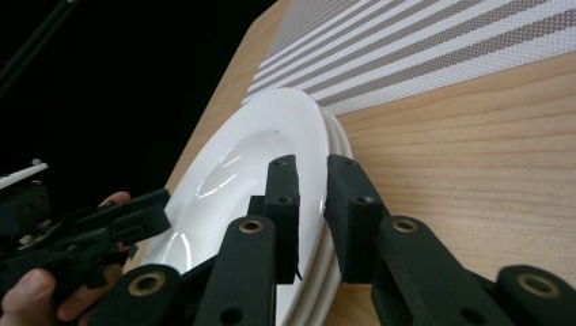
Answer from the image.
### Of the spot at (83,230) and the spot at (435,41), which lies nearer to the camera?
A: the spot at (435,41)
B: the spot at (83,230)
A

### Tell me how far into the scene the spot at (304,31) sits, measured from the camera.
A: 19.8 cm
B: 72.3 cm
C: 37.9 cm
C

### How far into the scene is the spot at (351,131), counting from the camera?
A: 10.7 cm
B: 5.4 cm
C: 21.3 cm
D: 42.1 cm
C

### Compared with the spot at (222,169), is the spot at (152,175) closer to the camera?
A: No
B: Yes
A

### is the spot at (428,201) further away than 24 cm from cam
A: Yes
B: No
B

